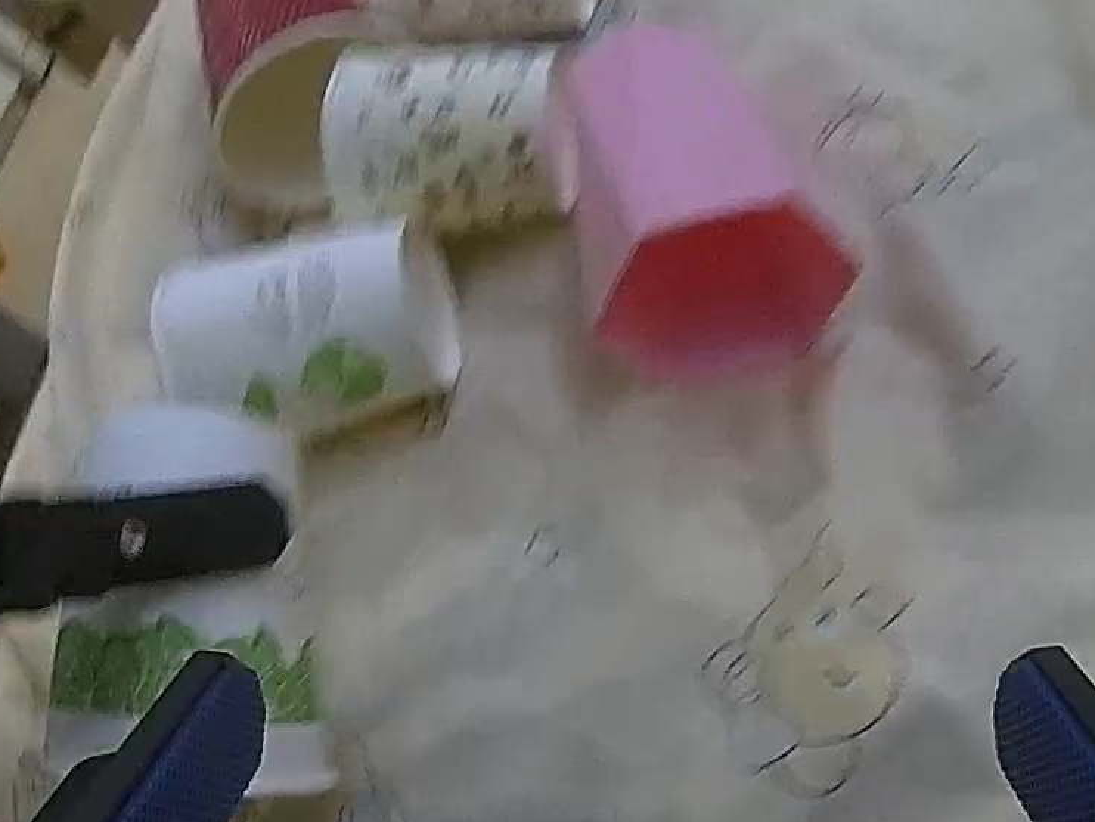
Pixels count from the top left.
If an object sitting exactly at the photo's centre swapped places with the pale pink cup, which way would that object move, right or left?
right
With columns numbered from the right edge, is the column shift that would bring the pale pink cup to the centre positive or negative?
positive
